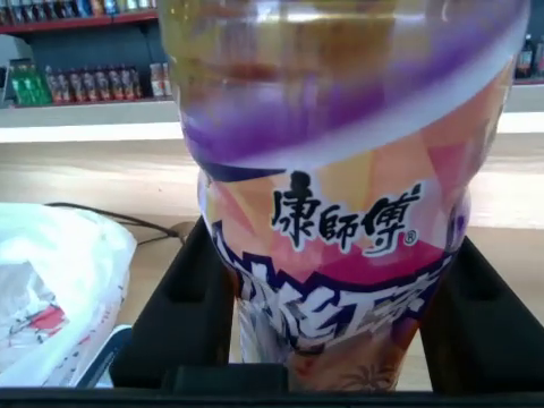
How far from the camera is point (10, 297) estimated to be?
0.44 m

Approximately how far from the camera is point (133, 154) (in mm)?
558

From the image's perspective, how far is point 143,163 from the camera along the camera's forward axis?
0.56 metres

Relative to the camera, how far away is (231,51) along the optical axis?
5.6cm

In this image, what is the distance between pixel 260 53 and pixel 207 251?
0.06m

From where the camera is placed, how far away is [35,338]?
1.274ft

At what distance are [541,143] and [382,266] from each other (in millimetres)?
413

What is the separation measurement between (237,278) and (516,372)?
5.8cm

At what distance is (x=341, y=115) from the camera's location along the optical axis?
2.20 inches

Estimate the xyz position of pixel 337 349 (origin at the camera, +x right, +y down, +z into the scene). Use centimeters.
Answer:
(1.5, 3.4, 8.7)

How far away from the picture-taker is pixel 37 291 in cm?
44.1

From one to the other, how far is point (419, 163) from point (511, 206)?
1.450 ft

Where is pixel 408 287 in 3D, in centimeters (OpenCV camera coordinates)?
(2.9, 1.8, 7.7)

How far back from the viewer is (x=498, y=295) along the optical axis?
7.9 cm

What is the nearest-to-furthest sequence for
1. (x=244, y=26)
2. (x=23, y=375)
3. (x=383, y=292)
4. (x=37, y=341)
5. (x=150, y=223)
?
(x=244, y=26)
(x=383, y=292)
(x=23, y=375)
(x=37, y=341)
(x=150, y=223)

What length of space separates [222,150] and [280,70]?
0.02 meters

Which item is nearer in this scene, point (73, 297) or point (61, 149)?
point (73, 297)

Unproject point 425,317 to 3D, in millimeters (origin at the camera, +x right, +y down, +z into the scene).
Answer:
(40, 30, 95)

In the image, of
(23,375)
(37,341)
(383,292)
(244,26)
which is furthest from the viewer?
(37,341)

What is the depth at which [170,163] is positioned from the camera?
1.801 ft

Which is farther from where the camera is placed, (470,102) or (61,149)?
(61,149)

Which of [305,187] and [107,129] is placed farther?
[107,129]

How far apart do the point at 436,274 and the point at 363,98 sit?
4.5 centimetres
